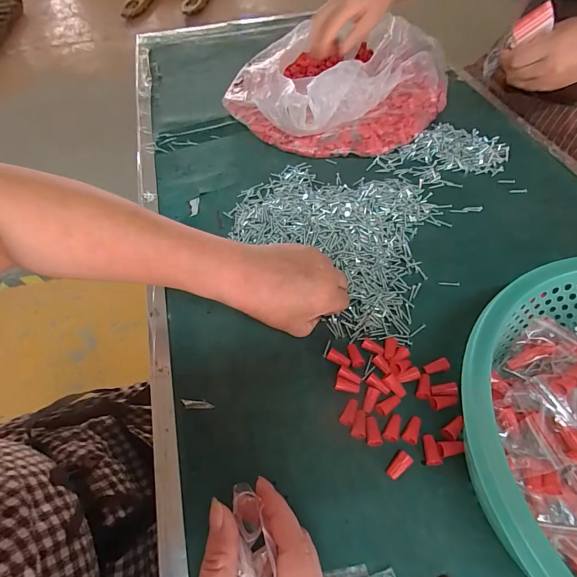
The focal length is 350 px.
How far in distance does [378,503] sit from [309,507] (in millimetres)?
55

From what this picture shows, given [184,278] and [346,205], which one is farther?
[346,205]

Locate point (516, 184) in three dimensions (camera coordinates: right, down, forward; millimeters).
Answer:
(312, -142, 501)

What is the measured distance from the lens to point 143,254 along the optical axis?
28.5cm

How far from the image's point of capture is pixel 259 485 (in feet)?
0.720

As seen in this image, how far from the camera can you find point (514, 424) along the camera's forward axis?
10.88 inches

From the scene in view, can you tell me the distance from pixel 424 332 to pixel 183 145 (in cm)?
46.7

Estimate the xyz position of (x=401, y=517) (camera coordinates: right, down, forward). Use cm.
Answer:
(8.6, 17.6, 26.8)

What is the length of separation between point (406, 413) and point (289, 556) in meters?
0.161

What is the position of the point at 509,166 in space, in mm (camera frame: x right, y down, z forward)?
(317, -175, 527)

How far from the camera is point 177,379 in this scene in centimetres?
33.1

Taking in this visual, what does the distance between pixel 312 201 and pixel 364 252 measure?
3.73 inches

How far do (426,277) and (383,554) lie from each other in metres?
0.267

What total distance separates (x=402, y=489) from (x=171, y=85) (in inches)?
30.31

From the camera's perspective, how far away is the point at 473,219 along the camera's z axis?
462 mm

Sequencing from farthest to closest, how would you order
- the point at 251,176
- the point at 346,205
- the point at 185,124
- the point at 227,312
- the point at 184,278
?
1. the point at 185,124
2. the point at 251,176
3. the point at 346,205
4. the point at 227,312
5. the point at 184,278

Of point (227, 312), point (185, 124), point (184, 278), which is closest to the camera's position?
point (184, 278)

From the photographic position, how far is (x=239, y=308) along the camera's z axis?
0.306 m

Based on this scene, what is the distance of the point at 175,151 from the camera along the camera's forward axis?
1.843ft

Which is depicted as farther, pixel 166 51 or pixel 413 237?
pixel 166 51

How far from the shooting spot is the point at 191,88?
0.679 meters

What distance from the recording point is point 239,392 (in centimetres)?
32.7

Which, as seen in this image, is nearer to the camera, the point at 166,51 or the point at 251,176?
the point at 251,176
